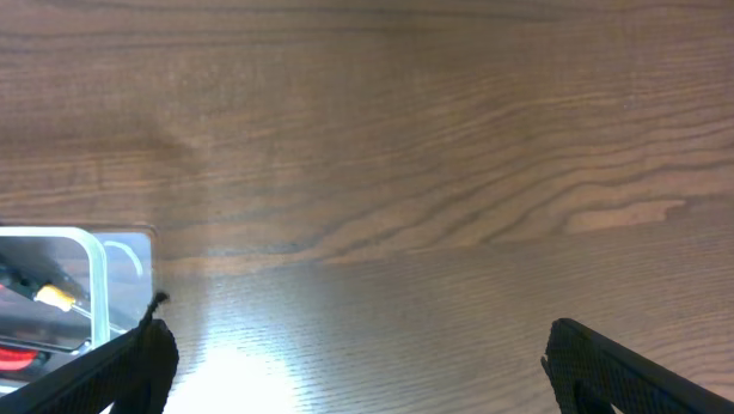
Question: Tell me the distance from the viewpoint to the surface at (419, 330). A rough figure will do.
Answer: 34 cm.

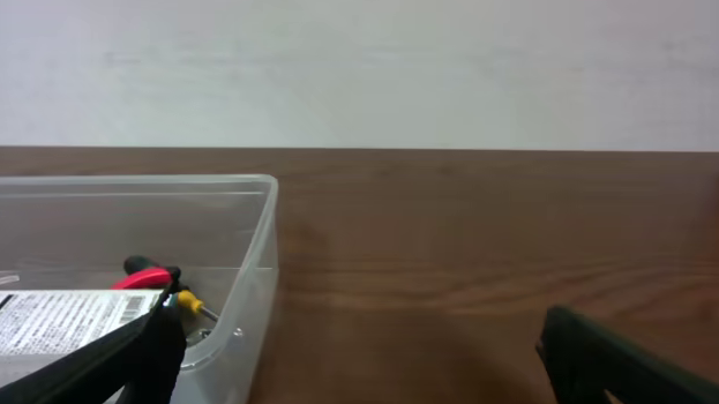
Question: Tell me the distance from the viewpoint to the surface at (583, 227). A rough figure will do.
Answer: 42 cm.

